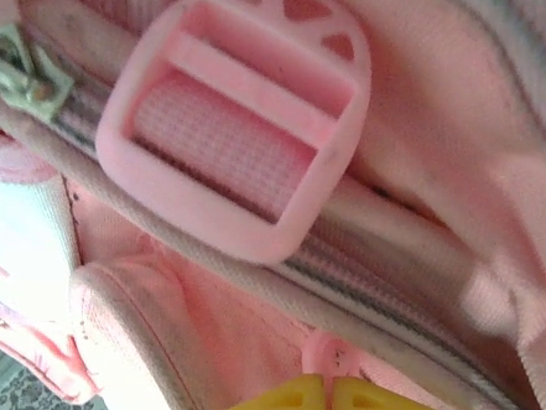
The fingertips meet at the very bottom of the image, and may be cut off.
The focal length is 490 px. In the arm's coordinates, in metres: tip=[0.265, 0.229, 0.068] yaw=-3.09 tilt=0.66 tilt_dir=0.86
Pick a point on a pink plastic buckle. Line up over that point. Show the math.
Pink plastic buckle: at (232, 124)
Spot straight below the gripper: (342, 369)
Error right in the image ≈ -0.024 m
Error up in the image ≈ 0.048 m
Image right, in the arm's axes = (cos(yaw), sin(yaw)) = (cos(-3.09), sin(-3.09)) = (-0.999, -0.052)
Image up, in the arm's axes = (-sin(yaw), cos(yaw)) = (0.052, -0.999)
Move = error right * image right + error up * image up = -0.024 * (-0.999, -0.052) + 0.048 * (0.052, -0.999) = (0.026, -0.047) m
Goal = tip + move = (0.265, 0.229) + (0.026, -0.047) = (0.291, 0.182) m
Length of the move = sqrt(0.026^2 + (-0.047)^2) = 0.054 m
Lined up before the move (within 0.02 m)? 0.054 >= 0.02, so no
